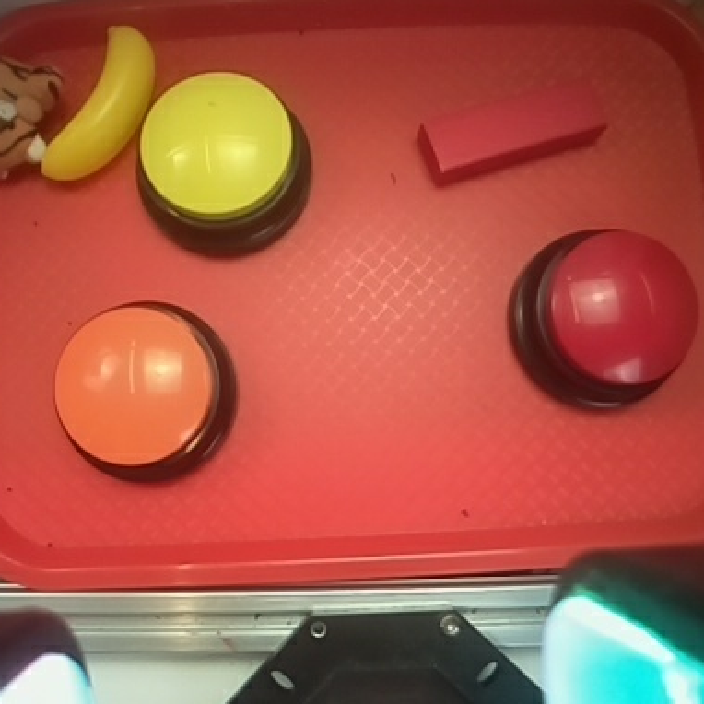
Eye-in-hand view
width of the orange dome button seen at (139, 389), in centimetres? Roughly 7.4 centimetres
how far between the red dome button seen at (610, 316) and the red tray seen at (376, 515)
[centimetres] Roughly 14.3 centimetres
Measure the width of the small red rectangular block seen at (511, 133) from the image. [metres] Roughly 0.034 metres
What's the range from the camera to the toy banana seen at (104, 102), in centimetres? Roughly 29.9 centimetres
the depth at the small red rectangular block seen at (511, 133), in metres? Roughly 0.302 metres
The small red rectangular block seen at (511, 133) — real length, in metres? Roughly 0.097 metres
